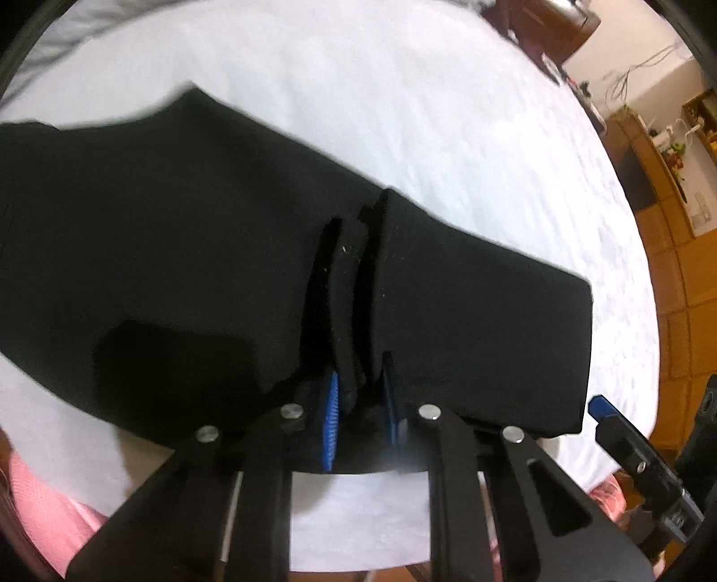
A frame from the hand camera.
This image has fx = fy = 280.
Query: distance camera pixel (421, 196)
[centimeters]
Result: ~21.5cm
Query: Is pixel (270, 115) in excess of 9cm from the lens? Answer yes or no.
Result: yes
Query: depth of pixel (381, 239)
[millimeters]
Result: ~159mm
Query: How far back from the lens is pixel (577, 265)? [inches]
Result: ~11.0in
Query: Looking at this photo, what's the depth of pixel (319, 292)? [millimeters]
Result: ~147mm
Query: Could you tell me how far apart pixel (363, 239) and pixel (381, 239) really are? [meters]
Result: ~0.010m
